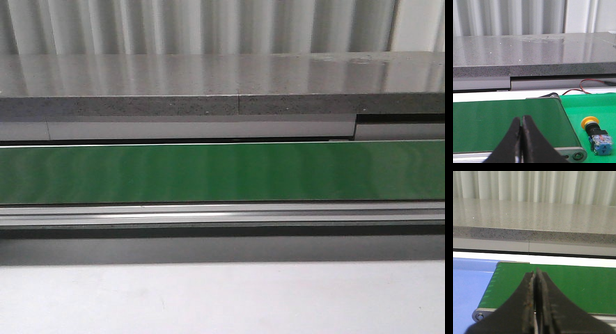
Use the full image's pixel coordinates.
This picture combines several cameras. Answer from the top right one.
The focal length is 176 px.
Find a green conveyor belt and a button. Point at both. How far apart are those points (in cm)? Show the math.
Green conveyor belt: pixel (482, 125), depth ≈ 31.8 cm
Button: pixel (596, 134), depth ≈ 34.2 cm
Gap in the image plane ≈ 21.7 cm
Depth gap = 34.2 - 31.8 = 2.4 cm
Straight-line distance = √(gap in the image plane² + depth gap²) = √(21.7² + 2.4²) = 21.8 cm
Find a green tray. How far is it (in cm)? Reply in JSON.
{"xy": [614, 107], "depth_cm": 47.7}
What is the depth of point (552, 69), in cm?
55.4
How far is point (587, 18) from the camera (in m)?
0.97
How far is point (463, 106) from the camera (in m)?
0.38
